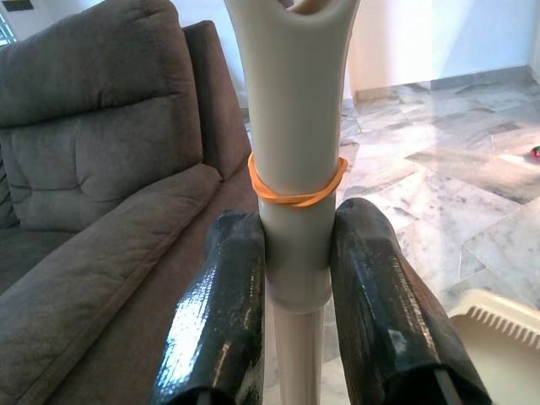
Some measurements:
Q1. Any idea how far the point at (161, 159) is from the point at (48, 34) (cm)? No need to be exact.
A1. 41 cm.

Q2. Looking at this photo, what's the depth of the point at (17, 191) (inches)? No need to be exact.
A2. 40 in.

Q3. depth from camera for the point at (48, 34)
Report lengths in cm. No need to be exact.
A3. 82 cm.

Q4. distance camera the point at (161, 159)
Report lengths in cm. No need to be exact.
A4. 81 cm.

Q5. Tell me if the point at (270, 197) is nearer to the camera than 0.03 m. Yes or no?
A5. No.

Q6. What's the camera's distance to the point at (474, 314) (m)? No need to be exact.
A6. 0.47 m.

